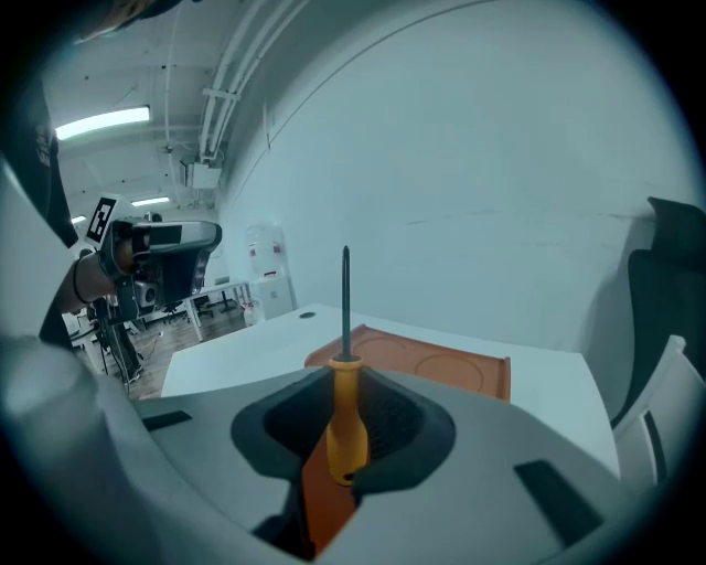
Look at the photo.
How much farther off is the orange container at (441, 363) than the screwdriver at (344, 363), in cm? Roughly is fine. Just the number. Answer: 10
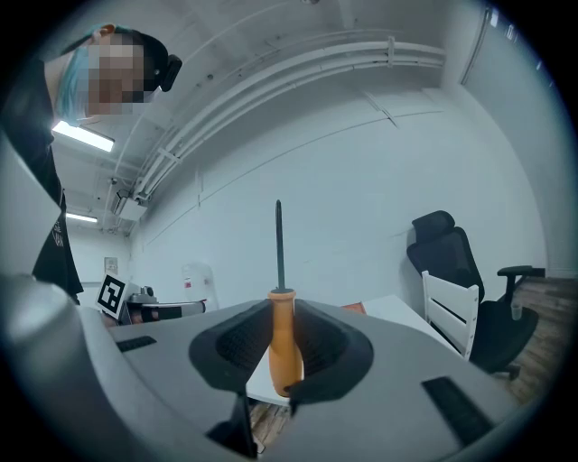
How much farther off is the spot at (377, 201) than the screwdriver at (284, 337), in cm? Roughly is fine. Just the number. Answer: 84
